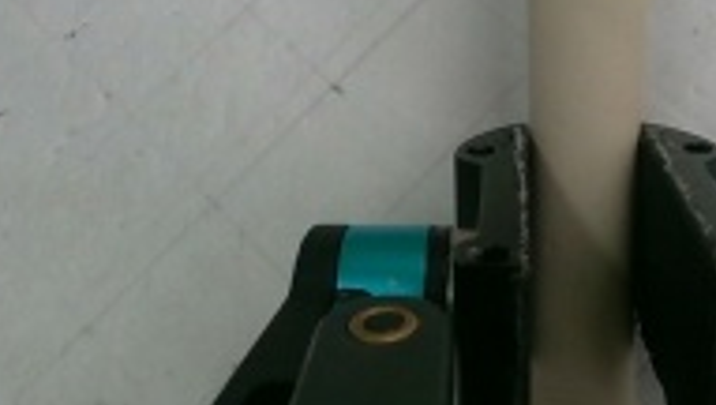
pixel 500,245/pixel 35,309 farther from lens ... Pixel 35,309.
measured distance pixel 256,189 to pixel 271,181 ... 2 mm.
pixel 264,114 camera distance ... 120 mm.
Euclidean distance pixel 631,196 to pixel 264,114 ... 55 mm.
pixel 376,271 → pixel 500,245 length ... 15 mm.
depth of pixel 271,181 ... 117 mm.
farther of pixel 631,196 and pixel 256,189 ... Pixel 256,189.
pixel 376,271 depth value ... 82 mm.
